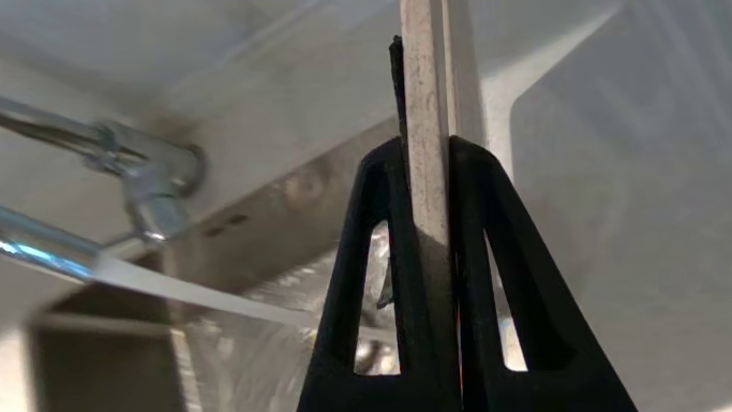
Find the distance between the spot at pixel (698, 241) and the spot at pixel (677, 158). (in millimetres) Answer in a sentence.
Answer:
Measured in 3D, the distance from the spot at pixel (698, 241) to the spot at pixel (677, 158) is 61 mm.
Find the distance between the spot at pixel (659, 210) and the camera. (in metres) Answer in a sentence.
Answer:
The spot at pixel (659, 210) lies at roughly 0.484 m from the camera.
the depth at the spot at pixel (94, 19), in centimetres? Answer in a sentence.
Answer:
From the viewpoint of this photo, the spot at pixel (94, 19) is 54.7 cm away.
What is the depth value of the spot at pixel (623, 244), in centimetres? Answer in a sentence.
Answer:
The spot at pixel (623, 244) appears at a camera distance of 49.0 cm.
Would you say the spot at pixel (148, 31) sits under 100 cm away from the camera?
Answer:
yes
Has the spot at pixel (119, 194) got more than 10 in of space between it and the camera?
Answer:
yes
